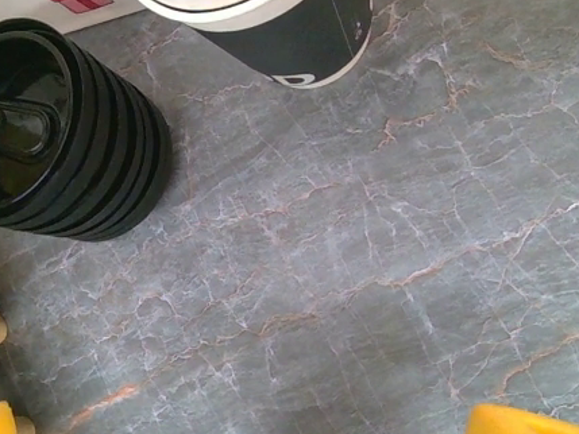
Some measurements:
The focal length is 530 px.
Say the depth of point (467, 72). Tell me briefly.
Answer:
Depth: 248 mm.
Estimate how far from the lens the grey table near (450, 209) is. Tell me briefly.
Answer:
244 mm, roughly.
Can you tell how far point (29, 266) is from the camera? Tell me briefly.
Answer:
Depth: 315 mm.
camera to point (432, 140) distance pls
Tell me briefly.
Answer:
About 249 mm.
